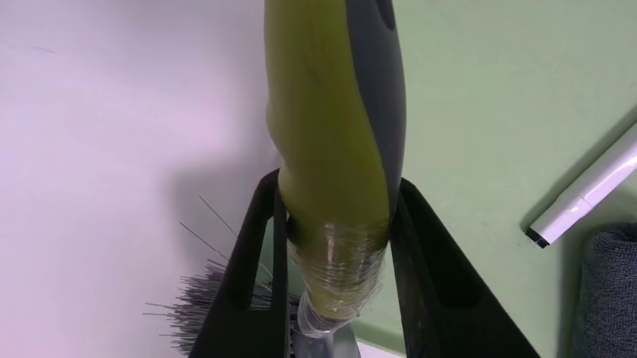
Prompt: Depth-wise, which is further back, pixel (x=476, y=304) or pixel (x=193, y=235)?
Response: Pixel (x=193, y=235)

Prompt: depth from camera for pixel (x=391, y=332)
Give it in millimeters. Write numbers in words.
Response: Two hundred seventy-eight millimetres

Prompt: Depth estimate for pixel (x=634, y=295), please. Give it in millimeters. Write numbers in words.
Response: Two hundred thirty-one millimetres

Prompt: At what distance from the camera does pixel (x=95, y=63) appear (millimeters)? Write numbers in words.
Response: Two hundred twenty-two millimetres

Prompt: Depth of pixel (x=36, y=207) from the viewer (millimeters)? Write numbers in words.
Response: Two hundred forty millimetres

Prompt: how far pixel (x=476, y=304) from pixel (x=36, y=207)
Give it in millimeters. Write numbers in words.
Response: Two hundred sixty millimetres

